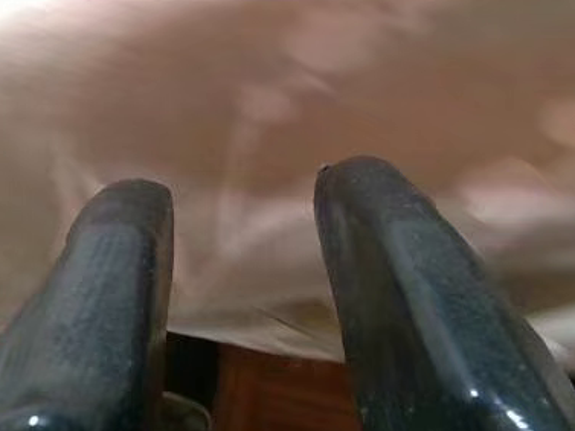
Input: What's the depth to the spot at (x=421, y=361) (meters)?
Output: The depth is 0.063 m.
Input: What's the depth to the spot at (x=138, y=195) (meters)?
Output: It's roughly 0.080 m from the lens.
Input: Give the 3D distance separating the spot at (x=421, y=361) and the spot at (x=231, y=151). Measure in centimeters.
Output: Around 8.8 cm, point to point.
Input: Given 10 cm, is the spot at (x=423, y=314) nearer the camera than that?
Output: yes
